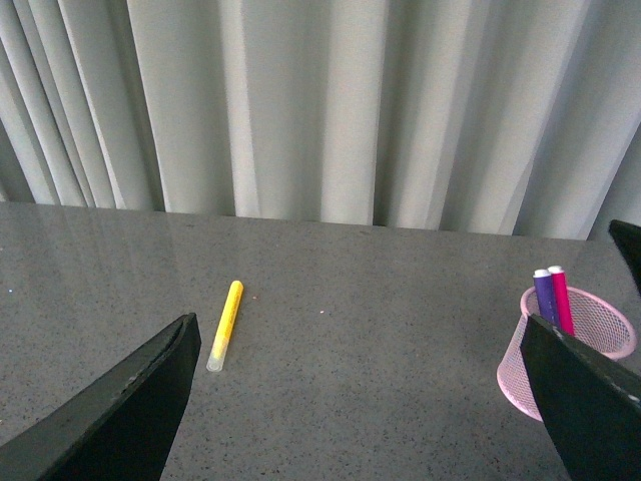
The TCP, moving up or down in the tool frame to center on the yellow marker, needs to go 22.9 centimeters down.
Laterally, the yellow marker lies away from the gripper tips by 11.3 centimeters to the left.
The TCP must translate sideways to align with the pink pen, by 17.1 centimeters to the right.
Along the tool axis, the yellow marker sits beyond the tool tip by 24.0 centimeters.
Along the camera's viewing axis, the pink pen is 29.7 centimeters out.
